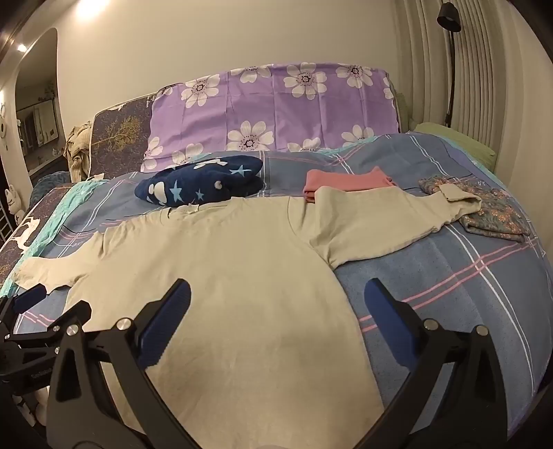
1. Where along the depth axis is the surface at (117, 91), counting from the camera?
I'd say 37.6 in.
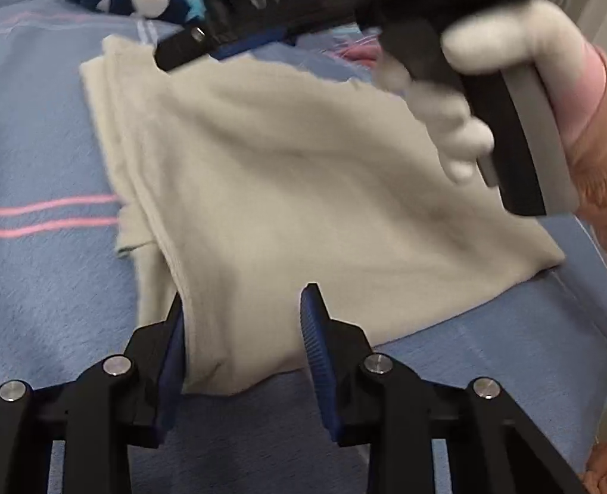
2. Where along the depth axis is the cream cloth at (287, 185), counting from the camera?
I'd say 8.3 in.
